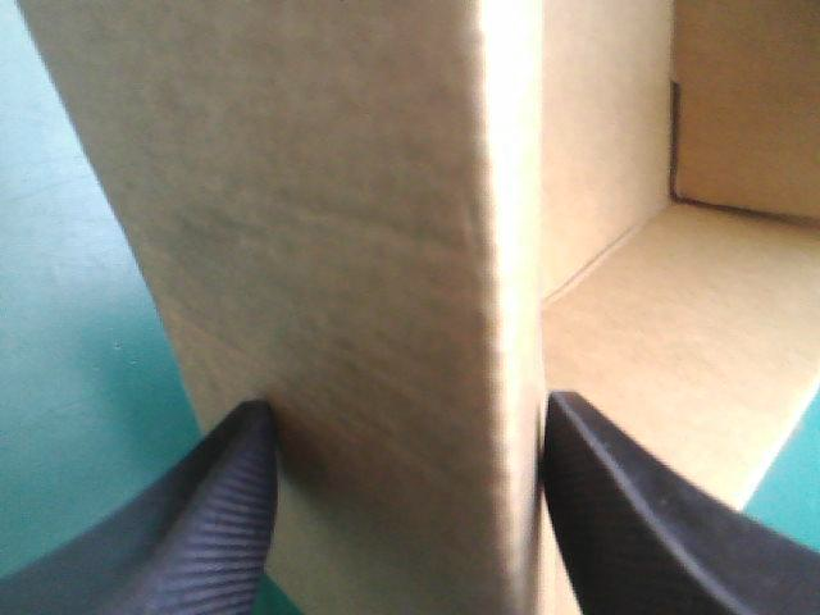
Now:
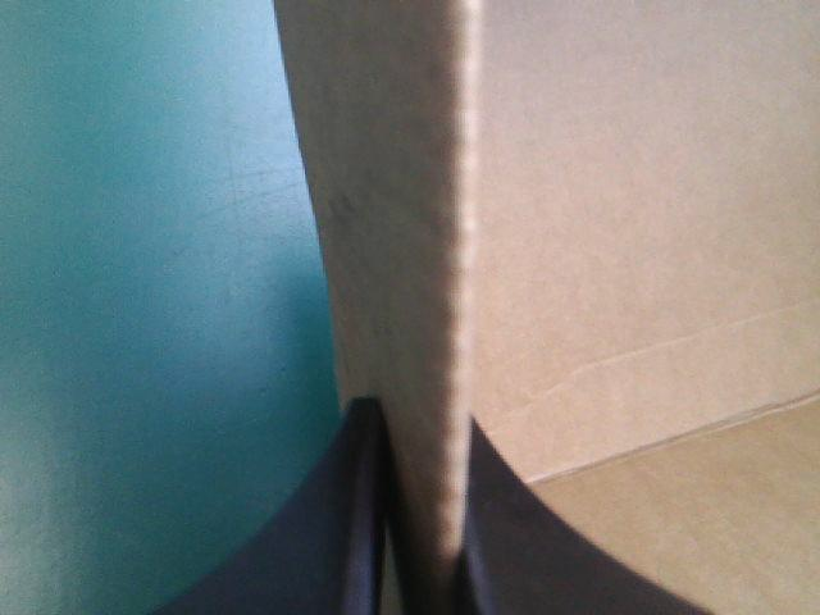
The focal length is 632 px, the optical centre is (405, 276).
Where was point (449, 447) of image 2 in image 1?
moved
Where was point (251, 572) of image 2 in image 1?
on the gripper
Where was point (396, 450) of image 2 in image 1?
on the gripper
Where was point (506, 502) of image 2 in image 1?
on the gripper
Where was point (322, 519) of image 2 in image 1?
on the gripper
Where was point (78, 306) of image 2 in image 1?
out of view
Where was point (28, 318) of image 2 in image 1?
out of view
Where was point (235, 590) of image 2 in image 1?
on the gripper
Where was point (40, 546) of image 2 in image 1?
out of view
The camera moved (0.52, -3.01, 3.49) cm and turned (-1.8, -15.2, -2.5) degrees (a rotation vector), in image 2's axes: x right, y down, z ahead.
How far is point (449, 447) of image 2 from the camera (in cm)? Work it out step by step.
In image 1: it moved, so can't triangulate
Estimated depth ≈ 8.3 cm
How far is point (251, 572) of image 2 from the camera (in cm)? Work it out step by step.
In image 1: it moves with the camera, so can't triangulate
Estimated depth ≈ 6.6 cm
